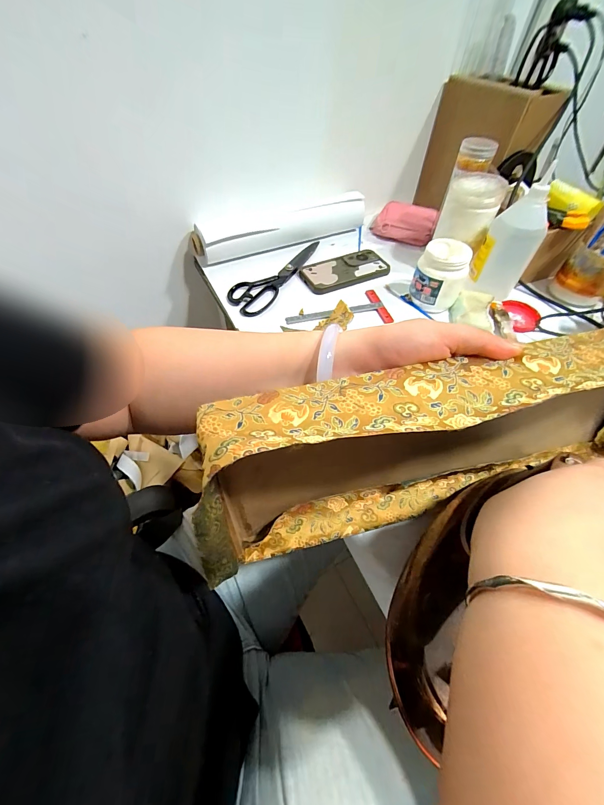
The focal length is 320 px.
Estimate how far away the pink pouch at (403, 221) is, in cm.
70.3
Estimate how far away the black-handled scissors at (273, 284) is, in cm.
60.3
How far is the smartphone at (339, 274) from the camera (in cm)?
60.6
